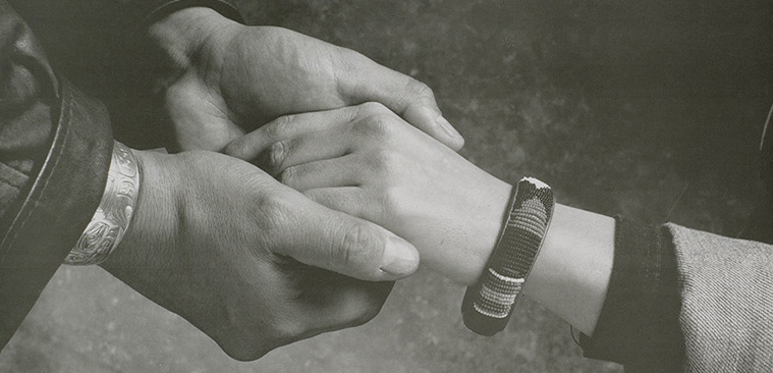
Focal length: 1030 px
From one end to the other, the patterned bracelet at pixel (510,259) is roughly 7.7 cm.
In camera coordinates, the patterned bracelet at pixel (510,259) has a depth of 48.8 cm.
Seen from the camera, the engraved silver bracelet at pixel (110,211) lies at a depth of 45.7 cm.
